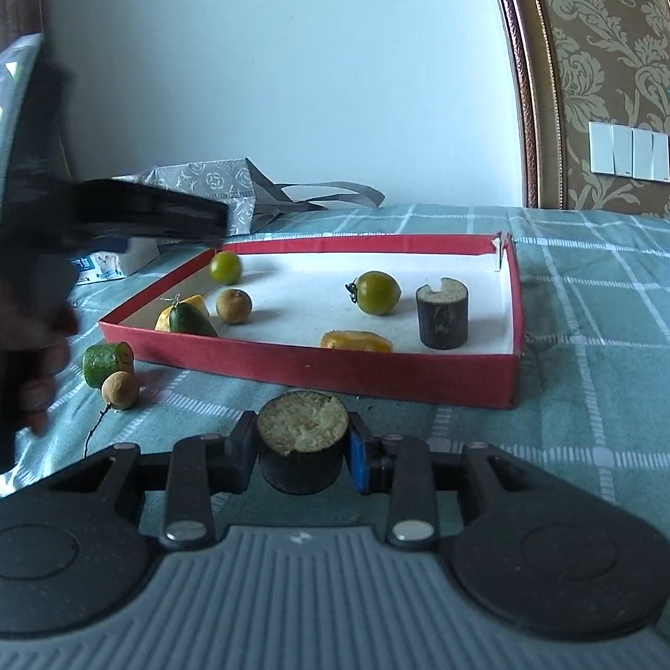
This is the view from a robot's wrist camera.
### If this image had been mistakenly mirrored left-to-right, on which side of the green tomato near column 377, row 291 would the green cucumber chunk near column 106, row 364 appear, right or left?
right

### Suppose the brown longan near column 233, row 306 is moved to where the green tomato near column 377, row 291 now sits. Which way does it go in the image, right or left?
right

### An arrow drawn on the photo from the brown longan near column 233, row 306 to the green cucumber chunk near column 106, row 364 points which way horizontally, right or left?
left

